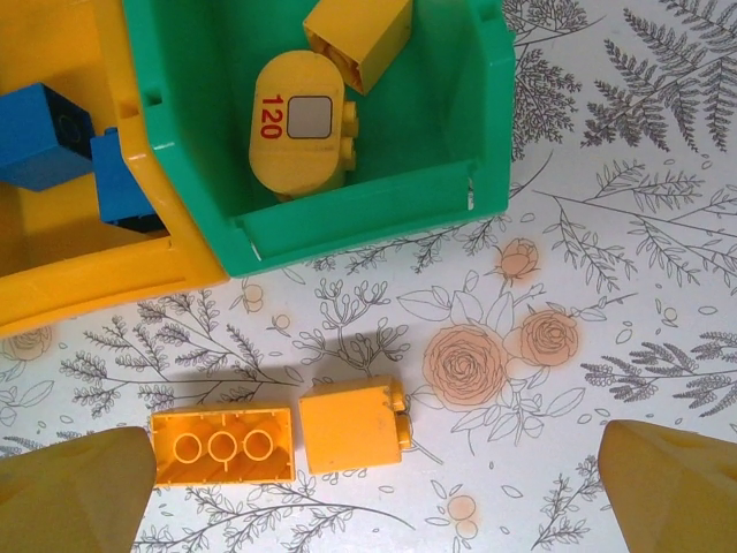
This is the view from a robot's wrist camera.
Which of the orange lego at (x=354, y=421) or the blue lego at (x=47, y=131) could be slid left, as the camera sees it, without getting any closer to the other?
Answer: the blue lego
If this photo were flipped left-to-right, would the blue lego at (x=47, y=131) be to the left or right of the orange lego at (x=354, y=421)?
Answer: right
Pushing it away from the image centre, which direction does the orange bin at (x=67, y=264) go: right or left?
Answer: left
